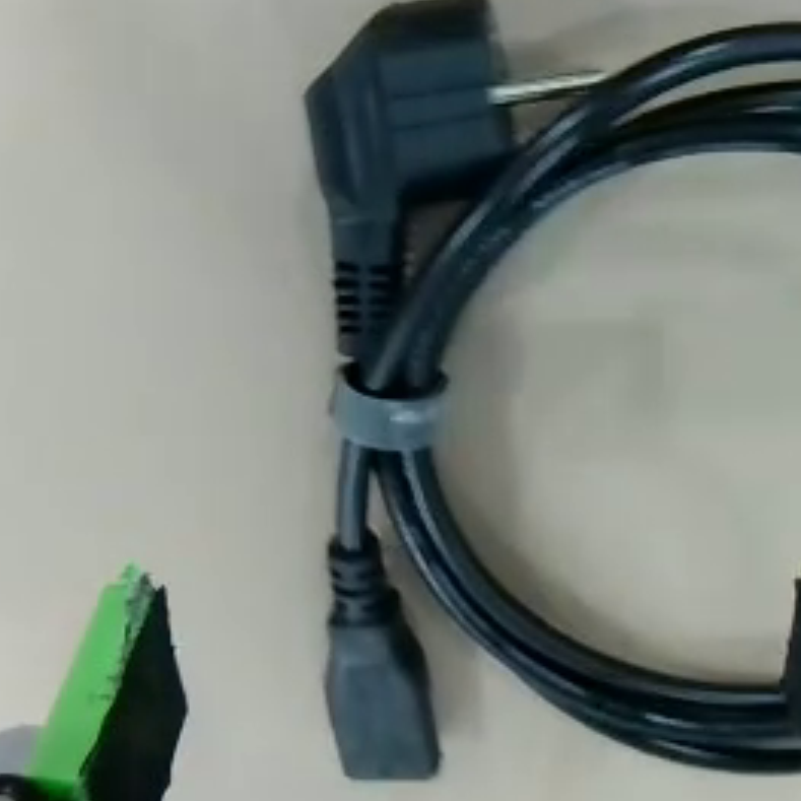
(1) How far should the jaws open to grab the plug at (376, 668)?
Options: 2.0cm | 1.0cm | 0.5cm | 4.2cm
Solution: 2.0cm
